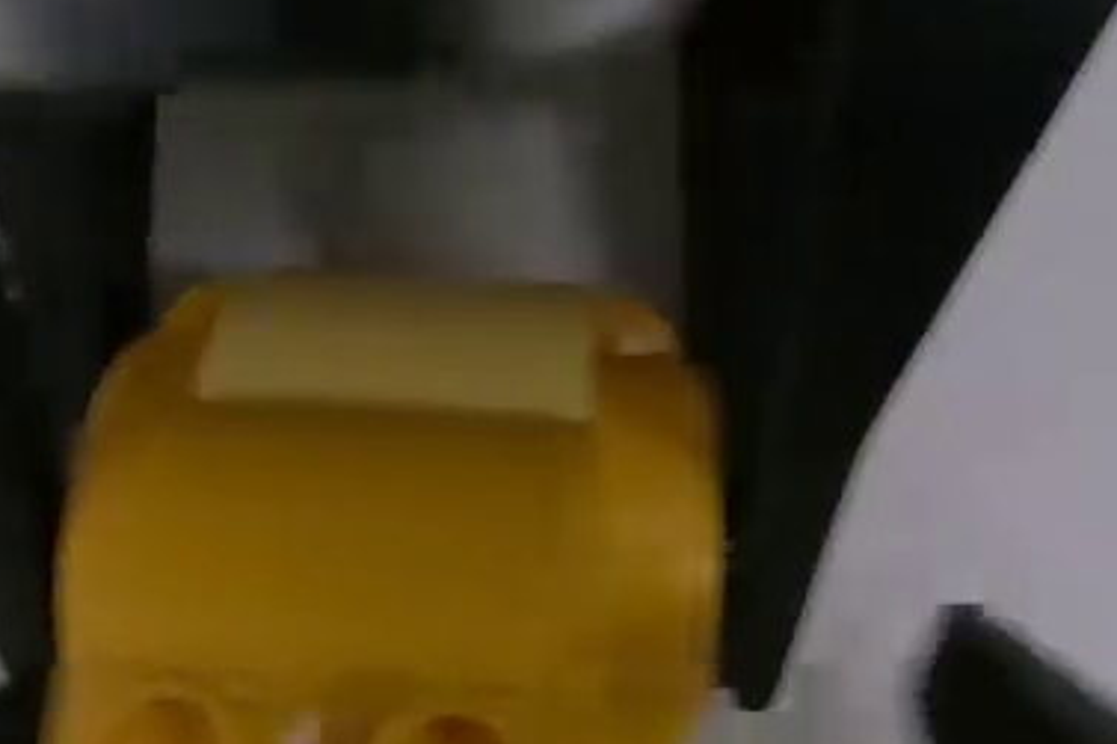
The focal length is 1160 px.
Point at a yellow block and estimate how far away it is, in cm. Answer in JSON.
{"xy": [386, 594], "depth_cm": 7.5}
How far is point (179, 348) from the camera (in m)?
0.09
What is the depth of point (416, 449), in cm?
8.1
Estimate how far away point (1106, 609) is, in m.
0.13
